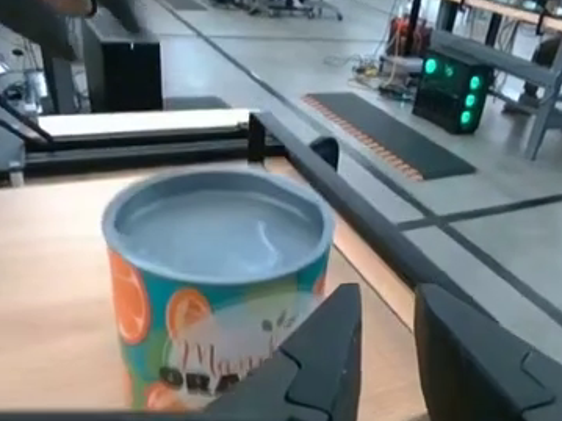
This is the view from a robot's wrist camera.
<question>How far is it, along the gripper's heading, from the fingertips to the upright can?</question>
<answer>1.3 centimetres</answer>
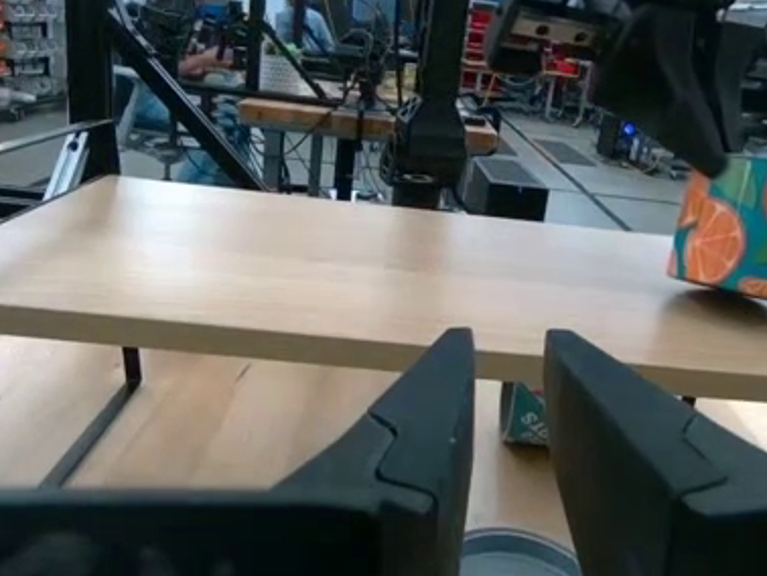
<question>How far is it, along the gripper's heading, from the fingertips to the orange-patterned tin can?
A: 17.6 centimetres
B: 8.7 centimetres</question>
<answer>A: 17.6 centimetres</answer>
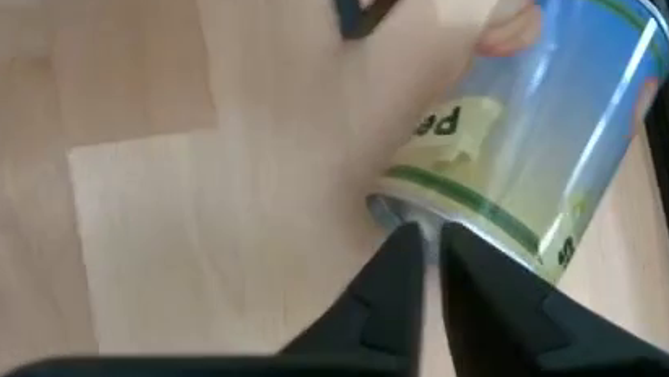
<question>How far is it, along the gripper's heading, from the fingertips to the toppled green-and-yellow-labelled tin can @ (539, 119)?
A: 3.1 centimetres
B: 14.6 centimetres
C: 6.7 centimetres
D: 1.4 centimetres</question>
<answer>C: 6.7 centimetres</answer>
